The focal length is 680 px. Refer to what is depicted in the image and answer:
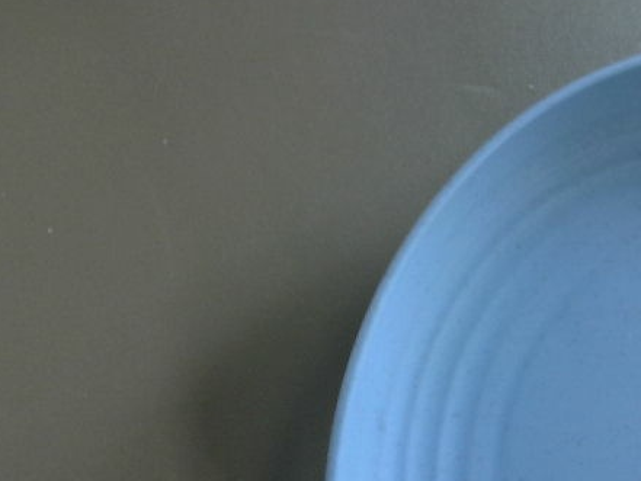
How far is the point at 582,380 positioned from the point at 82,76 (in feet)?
0.496

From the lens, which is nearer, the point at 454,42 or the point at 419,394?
the point at 419,394

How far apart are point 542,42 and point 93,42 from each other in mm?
123

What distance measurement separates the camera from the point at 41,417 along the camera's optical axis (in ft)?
0.539

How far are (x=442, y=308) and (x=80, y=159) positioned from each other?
97 millimetres

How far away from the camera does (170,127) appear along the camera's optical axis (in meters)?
0.177

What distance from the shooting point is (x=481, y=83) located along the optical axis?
18.7 centimetres

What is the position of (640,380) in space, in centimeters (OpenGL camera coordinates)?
(8.5, -3.7, -17.5)

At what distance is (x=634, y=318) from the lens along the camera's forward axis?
17.7cm

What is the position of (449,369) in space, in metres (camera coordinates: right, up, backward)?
(0.032, -0.032, -0.164)

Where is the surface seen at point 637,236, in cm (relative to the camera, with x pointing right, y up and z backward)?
(8.6, 0.1, -17.9)

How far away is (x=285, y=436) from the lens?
169 mm

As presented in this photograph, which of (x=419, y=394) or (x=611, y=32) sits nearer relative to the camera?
(x=419, y=394)

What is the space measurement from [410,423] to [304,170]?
7.0cm

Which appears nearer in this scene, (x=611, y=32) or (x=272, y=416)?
(x=272, y=416)

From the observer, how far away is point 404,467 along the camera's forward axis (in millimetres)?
157

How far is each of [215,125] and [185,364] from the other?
0.201 feet

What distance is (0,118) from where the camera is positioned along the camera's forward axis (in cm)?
17.3

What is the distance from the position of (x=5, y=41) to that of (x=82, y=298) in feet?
0.225

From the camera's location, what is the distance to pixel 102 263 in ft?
0.560

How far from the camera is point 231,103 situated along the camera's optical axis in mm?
179
